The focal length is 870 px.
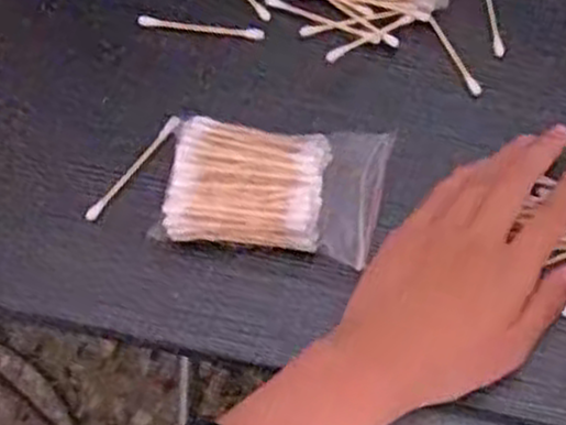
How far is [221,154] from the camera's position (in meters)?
0.426

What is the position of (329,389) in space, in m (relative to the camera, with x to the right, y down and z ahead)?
(0.019, 0.073, 0.355)

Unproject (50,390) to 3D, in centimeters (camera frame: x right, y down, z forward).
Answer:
(-23.8, 18.4, 92.2)

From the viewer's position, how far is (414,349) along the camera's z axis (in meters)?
0.361

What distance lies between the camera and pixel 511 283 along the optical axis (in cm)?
38.2

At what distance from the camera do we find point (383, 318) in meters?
0.376

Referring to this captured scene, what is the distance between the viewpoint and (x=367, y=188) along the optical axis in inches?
16.62

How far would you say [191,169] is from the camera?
1.391ft

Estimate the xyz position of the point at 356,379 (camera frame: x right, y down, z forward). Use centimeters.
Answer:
(3.1, 6.9, 35.7)

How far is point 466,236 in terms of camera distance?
0.399 metres

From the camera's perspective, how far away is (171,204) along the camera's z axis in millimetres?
423

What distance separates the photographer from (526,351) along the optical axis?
0.390 m
